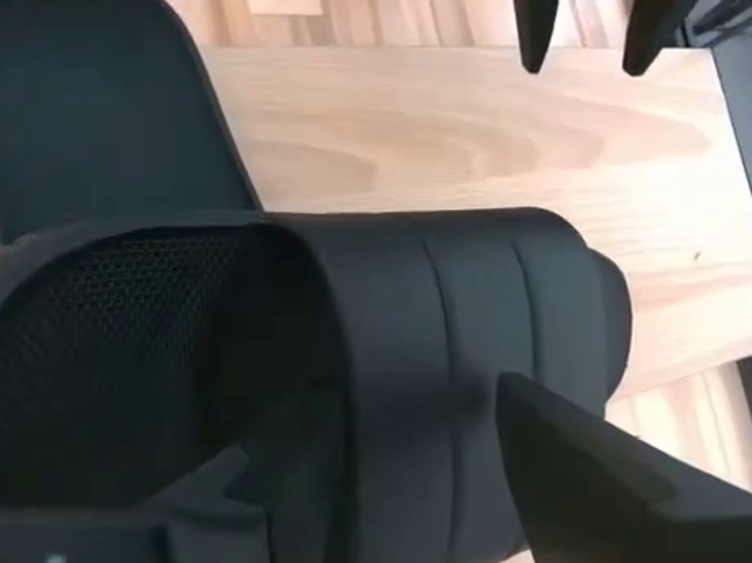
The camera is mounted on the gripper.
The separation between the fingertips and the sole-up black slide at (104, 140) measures 0.147 meters.
